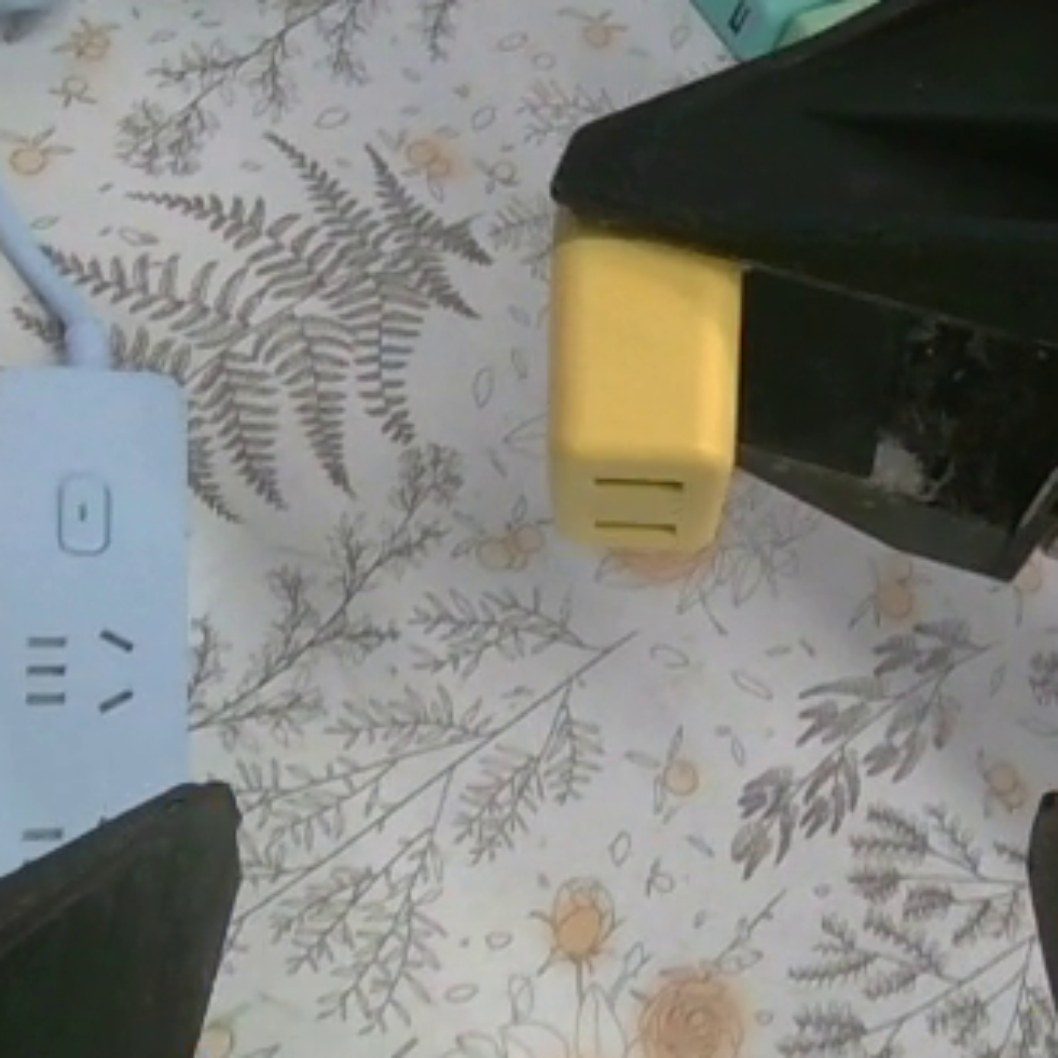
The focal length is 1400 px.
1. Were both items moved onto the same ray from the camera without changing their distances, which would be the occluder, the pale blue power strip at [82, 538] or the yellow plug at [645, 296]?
the yellow plug
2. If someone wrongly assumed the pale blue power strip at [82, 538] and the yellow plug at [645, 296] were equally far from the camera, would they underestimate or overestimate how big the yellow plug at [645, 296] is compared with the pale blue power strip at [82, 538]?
overestimate
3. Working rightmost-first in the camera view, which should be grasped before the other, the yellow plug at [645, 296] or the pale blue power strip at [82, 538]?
the yellow plug
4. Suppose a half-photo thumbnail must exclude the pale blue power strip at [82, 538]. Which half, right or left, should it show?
right
